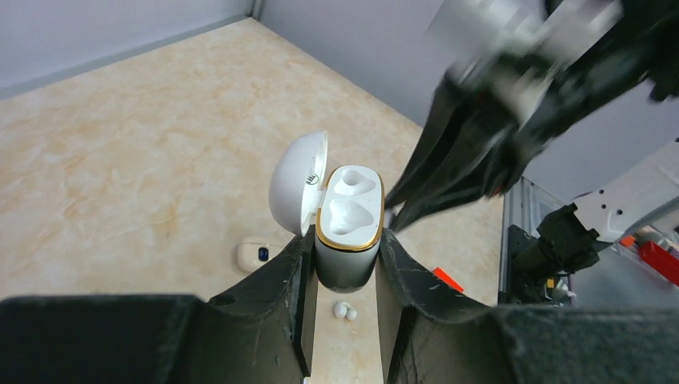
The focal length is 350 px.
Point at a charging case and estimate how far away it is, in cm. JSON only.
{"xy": [338, 204], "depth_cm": 12.3}
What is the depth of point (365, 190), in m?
0.132
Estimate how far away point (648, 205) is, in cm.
44.3
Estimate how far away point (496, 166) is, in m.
0.236
